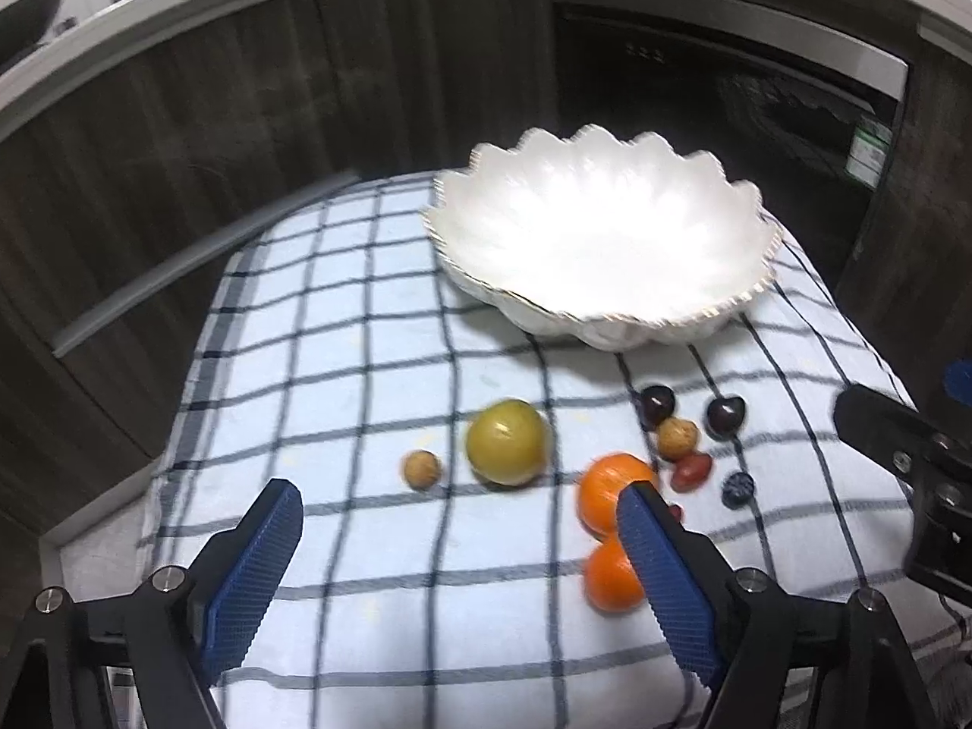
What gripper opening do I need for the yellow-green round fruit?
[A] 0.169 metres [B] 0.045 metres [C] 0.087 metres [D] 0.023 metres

[B]

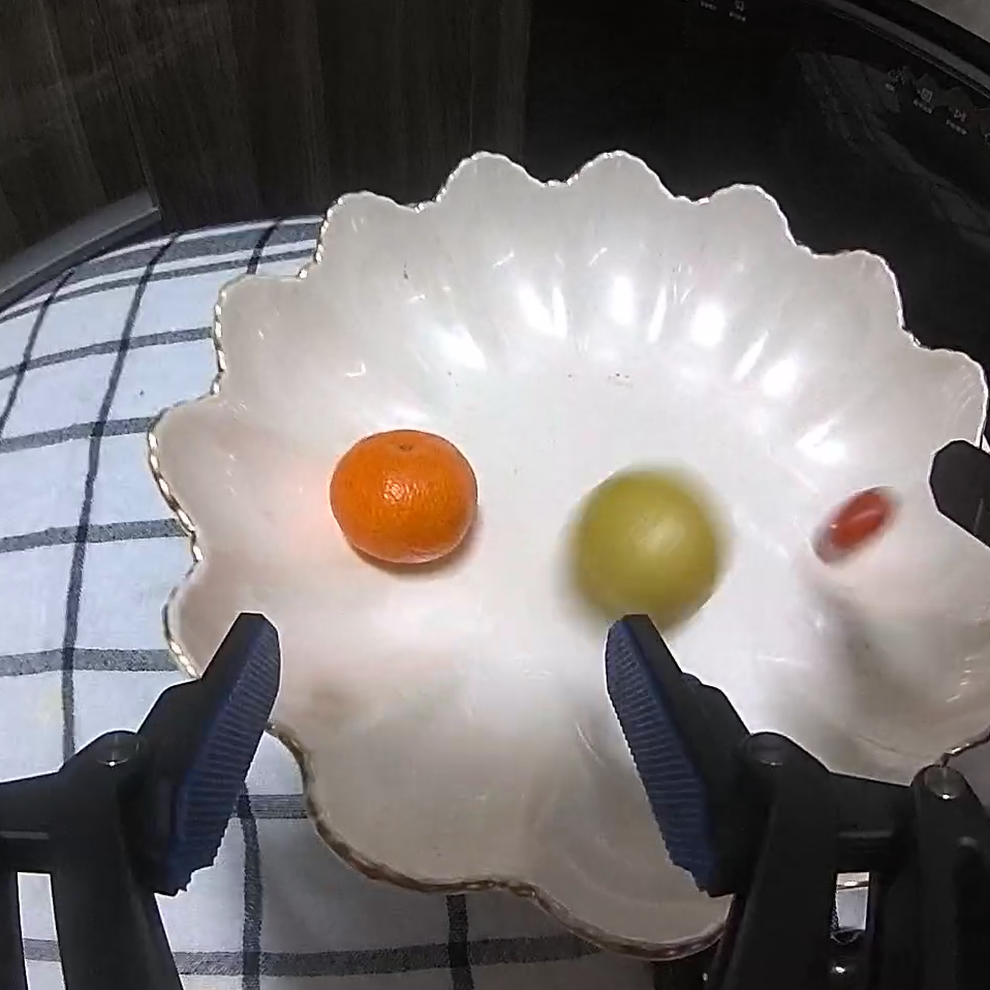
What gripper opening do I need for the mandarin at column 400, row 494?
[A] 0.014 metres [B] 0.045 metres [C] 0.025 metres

[B]

